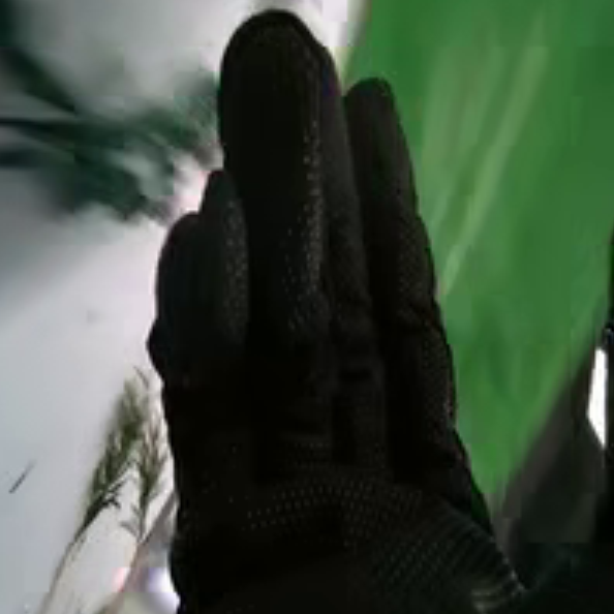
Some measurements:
The camera sees the spot at (538, 367) at a depth of 1.2 meters.
The distance of the spot at (333, 17) from the spot at (547, 355) is about 1.2 meters.
The distance from the camera to the spot at (531, 373) comes out to 1.2 meters.
Relative to the camera, the spot at (531, 376) sits at a depth of 1.2 meters.
The distance from the camera to the spot at (320, 1) comes out to 0.3 meters.
The spot at (333, 17) lies at roughly 0.3 meters from the camera.
The image puts the spot at (544, 355) at a depth of 1.2 meters.
The camera is separated from the spot at (547, 355) by 1.2 meters.
